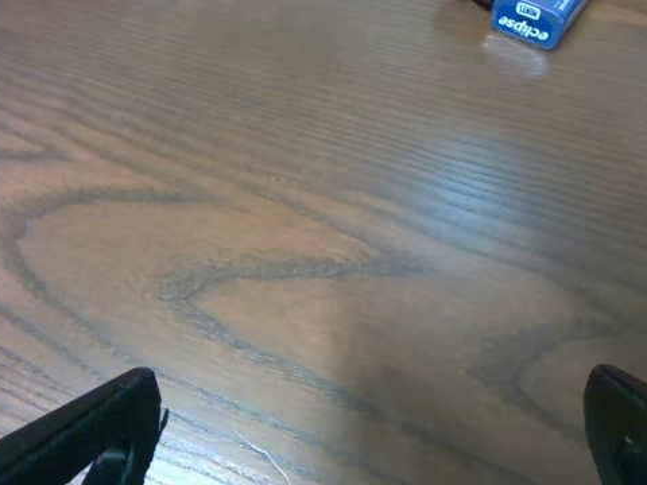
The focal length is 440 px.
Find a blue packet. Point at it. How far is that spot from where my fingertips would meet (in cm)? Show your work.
Where the fingertips would meet: pixel (364, 401), depth ≈ 9.5 cm
Blue packet: pixel (535, 20), depth ≈ 23.2 cm
Forward = object depth - fingertip depth = 23.2 - 9.5 = 13.7 cm
Right of the fingertips ≈ 9.1 cm
Down from the fingertips ≈ -15.3 cm
Total distance = sqrt(forward^2 + right^2 + down^2) = sqrt(13.7^2 + 9.1^2 + (-15.3)^2) = 22.5 cm
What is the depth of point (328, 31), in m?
0.257
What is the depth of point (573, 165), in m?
0.210
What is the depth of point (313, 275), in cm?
19.2
